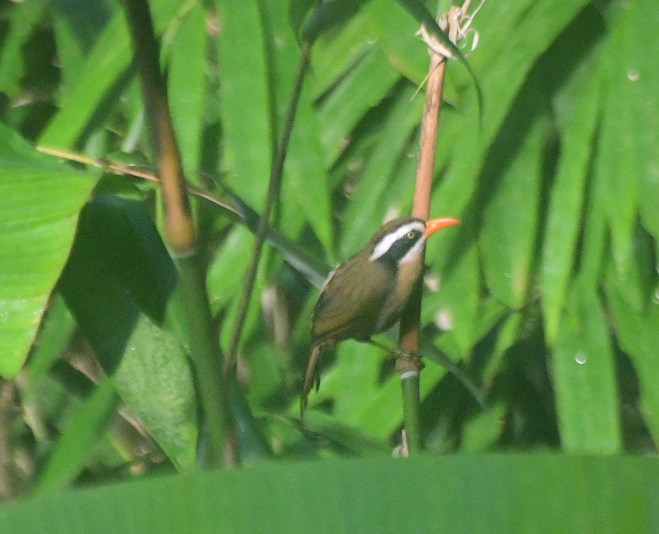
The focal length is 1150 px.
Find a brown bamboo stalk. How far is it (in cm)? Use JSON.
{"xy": [419, 211], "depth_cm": 78.9}
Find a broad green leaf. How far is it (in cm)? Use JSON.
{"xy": [132, 319], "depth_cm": 72.7}
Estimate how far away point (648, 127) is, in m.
0.929
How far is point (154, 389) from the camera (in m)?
0.714
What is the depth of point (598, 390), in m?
1.012
